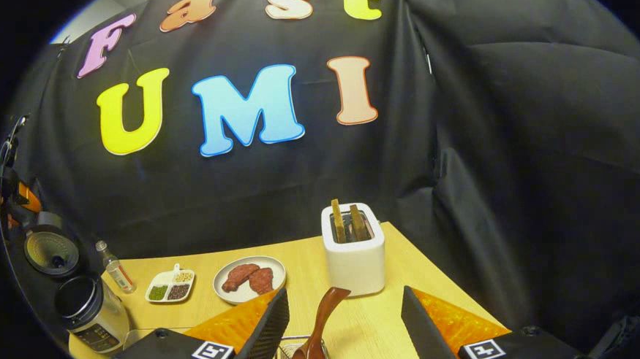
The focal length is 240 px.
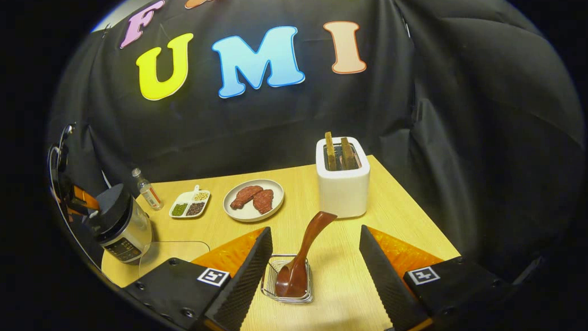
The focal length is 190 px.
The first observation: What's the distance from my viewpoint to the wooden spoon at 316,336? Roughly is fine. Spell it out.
Two hundred fifty-one millimetres.
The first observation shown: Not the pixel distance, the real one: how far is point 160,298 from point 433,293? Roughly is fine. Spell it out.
Seven hundred thirty-one millimetres.
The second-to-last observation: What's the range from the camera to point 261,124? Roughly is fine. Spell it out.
Seven hundred seventy-one millimetres.
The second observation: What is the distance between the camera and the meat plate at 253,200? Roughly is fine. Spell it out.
Five hundred seventy-one millimetres.
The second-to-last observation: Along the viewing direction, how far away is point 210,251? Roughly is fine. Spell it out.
Seven hundred eighty-five millimetres.
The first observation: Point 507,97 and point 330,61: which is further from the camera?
Point 330,61.
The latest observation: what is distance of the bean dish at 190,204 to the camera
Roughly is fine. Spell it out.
Five hundred ninety-two millimetres.
